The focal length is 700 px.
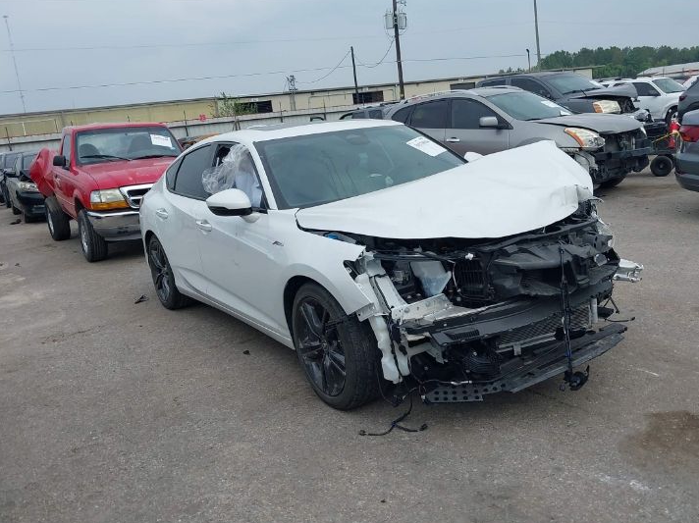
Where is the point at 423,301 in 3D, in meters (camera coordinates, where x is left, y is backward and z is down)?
(-0.40, -3.72, 0.21)

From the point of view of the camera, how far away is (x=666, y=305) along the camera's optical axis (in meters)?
5.50

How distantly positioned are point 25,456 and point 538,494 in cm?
296

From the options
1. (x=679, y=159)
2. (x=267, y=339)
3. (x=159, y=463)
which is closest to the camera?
(x=159, y=463)

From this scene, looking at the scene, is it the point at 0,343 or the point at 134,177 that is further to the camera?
the point at 134,177

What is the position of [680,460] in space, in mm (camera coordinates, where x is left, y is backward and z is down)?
(-1586, -3317, 954)

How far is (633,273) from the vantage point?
440 cm

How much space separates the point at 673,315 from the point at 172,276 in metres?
4.40

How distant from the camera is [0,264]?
36.4 ft

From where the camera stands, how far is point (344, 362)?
4098 mm

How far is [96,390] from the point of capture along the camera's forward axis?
5136 mm

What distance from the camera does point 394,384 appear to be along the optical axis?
167 inches

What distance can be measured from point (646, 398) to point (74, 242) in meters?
10.8

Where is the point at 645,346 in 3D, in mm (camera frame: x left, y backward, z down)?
(-2020, -4723, 583)

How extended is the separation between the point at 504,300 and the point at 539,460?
83cm

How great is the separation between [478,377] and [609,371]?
1.14 meters

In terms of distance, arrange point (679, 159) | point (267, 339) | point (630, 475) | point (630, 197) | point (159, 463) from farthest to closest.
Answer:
point (630, 197) > point (679, 159) > point (267, 339) > point (159, 463) > point (630, 475)

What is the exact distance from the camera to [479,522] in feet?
9.92

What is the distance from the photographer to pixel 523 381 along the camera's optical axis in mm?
3674

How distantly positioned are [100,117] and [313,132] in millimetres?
47219

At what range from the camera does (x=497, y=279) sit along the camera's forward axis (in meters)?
3.68

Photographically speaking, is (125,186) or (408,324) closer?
(408,324)

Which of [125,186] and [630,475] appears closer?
[630,475]
